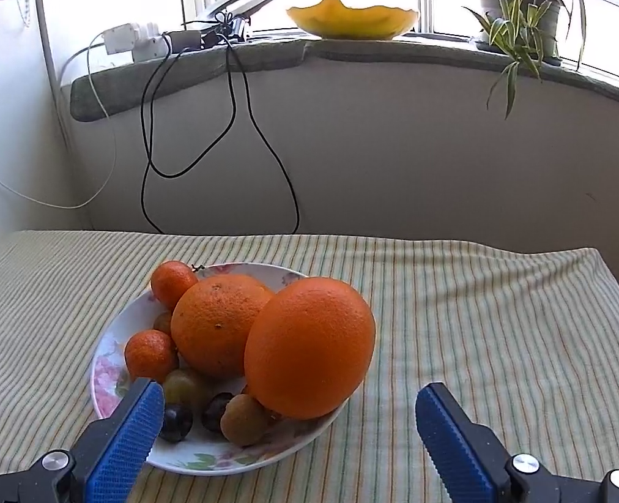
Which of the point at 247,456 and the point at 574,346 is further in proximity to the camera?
the point at 574,346

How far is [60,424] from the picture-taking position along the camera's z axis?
0.201m

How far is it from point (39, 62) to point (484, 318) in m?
0.751

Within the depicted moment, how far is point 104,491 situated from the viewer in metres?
0.060

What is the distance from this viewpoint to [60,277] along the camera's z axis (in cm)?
35.3

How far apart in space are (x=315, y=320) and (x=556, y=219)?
525 millimetres

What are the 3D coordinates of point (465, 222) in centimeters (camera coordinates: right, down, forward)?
(24.0, -4.8, 54.6)

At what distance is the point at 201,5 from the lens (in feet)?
3.378

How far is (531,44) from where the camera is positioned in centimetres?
31.3

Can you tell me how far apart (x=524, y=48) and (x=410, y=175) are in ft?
0.834

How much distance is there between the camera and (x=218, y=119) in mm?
515

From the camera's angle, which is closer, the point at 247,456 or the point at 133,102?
the point at 247,456

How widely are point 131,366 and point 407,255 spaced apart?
0.838 ft

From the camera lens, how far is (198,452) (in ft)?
0.569

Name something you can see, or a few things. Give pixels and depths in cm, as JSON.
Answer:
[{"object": "potted plant", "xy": [522, 14], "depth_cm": 31.7}, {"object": "yellow bowl", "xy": [351, 20], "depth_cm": 42.5}, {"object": "floral plate", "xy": [194, 459], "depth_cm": 16.6}]

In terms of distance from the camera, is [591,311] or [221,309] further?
[591,311]

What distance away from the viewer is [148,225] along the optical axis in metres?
0.631

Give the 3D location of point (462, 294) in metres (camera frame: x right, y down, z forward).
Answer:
(0.131, 0.035, 0.303)
